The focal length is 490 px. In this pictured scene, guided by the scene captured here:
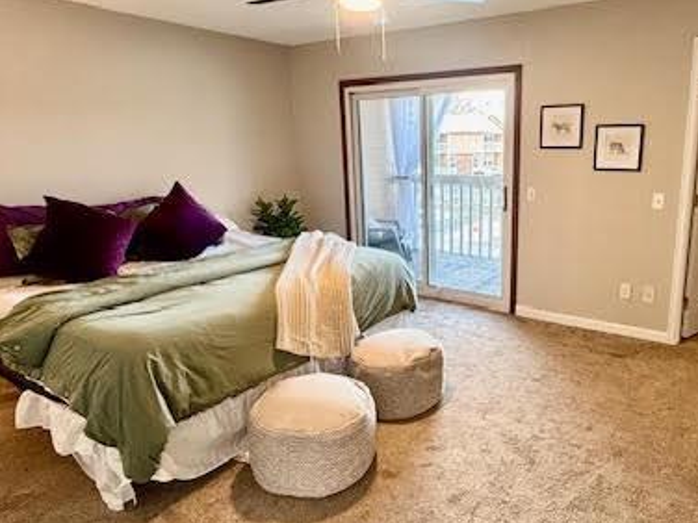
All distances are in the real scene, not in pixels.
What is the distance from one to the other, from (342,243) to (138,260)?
1.33 metres

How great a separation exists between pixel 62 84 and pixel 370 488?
3358 mm

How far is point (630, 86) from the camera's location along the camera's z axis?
9.95 ft

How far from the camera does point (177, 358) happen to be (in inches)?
86.4

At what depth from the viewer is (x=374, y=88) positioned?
4.48 m

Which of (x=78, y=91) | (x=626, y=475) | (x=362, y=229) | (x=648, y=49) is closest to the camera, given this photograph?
(x=626, y=475)

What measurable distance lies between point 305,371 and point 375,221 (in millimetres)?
2563

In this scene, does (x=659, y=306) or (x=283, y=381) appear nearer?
(x=283, y=381)

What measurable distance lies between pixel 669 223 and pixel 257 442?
2.89m

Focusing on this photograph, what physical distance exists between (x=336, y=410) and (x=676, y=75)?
2949 mm

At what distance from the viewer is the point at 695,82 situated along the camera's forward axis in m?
2.75

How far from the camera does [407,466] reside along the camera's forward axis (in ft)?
7.54

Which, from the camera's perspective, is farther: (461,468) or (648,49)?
(648,49)

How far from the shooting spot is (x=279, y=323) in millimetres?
2548

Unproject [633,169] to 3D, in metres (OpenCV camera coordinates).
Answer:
(2.02, -0.65, 3.12)

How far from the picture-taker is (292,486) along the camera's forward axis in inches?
85.3

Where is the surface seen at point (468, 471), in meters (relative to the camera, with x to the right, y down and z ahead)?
(0.56, 0.95, 2.21)

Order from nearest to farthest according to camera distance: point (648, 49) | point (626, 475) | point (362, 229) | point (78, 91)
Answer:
1. point (626, 475)
2. point (648, 49)
3. point (78, 91)
4. point (362, 229)

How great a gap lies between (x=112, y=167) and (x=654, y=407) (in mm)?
4034

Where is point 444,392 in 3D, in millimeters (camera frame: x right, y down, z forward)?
(591, 773, 2904)

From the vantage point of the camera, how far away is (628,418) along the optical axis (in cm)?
243

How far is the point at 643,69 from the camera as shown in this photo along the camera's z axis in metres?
2.95

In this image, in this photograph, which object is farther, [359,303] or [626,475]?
[359,303]
